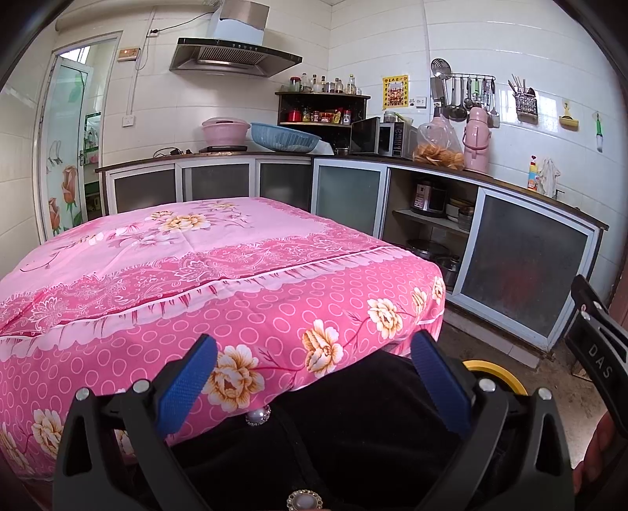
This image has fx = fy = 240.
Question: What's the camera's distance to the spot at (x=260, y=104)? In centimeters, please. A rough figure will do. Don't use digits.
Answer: one hundred seventy-two centimetres

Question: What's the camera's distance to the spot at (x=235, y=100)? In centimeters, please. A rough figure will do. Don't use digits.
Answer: one hundred fifty-seven centimetres

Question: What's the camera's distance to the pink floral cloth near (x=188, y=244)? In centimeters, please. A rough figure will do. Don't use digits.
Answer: thirty-eight centimetres

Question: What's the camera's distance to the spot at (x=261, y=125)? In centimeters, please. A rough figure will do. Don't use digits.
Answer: one hundred forty centimetres

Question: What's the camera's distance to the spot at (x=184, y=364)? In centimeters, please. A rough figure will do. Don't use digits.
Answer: eight centimetres

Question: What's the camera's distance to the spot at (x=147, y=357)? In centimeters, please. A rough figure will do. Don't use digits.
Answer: thirteen centimetres

